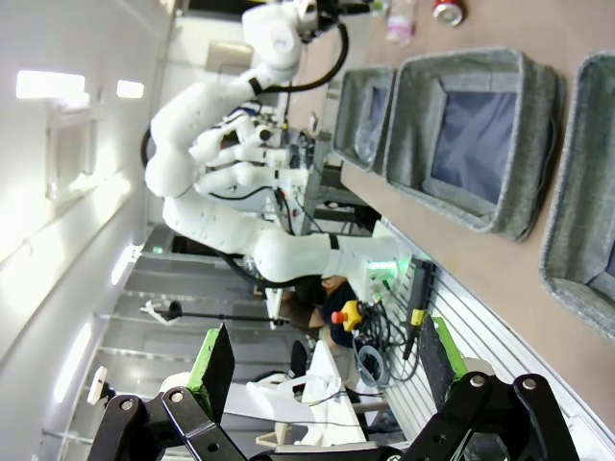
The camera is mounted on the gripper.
(1) Give the depth of the spot at pixel (386,385) relative to the camera. A rough figure will do.
Solution: That's 92 centimetres.
(2) how far away is the spot at pixel (90,61) from the camera in this shot
A rough figure will do.
Solution: Close to 244 centimetres.
(3) Find which of the spot at pixel (206,162) and the spot at pixel (242,338) lies farther from the camera.
Solution: The spot at pixel (242,338), by depth.
